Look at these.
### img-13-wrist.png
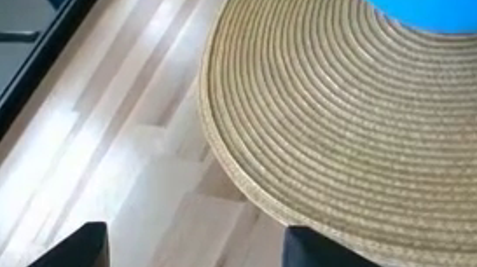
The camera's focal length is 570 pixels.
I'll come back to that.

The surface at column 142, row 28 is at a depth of 49.9 cm.
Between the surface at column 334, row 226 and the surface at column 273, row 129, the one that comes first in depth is the surface at column 334, row 226.
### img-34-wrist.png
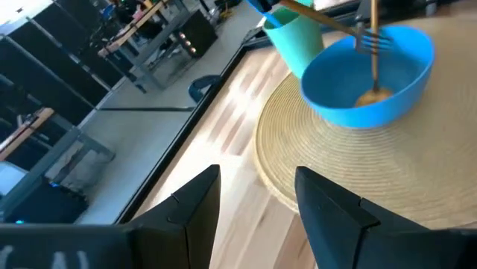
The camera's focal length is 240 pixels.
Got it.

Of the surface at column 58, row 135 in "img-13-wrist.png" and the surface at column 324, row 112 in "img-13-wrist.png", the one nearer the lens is the surface at column 324, row 112 in "img-13-wrist.png".
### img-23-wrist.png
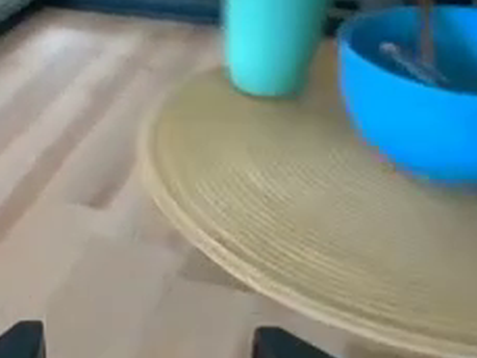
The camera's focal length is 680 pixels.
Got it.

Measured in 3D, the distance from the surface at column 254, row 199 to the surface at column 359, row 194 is 6.5 cm.
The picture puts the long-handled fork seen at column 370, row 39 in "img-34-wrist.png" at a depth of 30.5 cm.
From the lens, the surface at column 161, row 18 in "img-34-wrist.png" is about 353.4 cm away.
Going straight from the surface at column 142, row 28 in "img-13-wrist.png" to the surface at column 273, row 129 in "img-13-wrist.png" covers 20.0 cm.
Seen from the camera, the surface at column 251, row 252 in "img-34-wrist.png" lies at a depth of 29.6 cm.
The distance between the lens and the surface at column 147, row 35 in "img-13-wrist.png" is 49.0 cm.
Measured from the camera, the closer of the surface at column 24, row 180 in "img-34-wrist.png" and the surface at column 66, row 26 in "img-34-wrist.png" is the surface at column 24, row 180 in "img-34-wrist.png".
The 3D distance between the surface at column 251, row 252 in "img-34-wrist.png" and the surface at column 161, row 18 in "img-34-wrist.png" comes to 391.6 cm.
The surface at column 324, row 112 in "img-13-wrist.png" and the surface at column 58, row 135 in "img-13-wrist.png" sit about 22.9 cm from each other.
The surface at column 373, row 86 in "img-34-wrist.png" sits 31.6 cm from the camera.
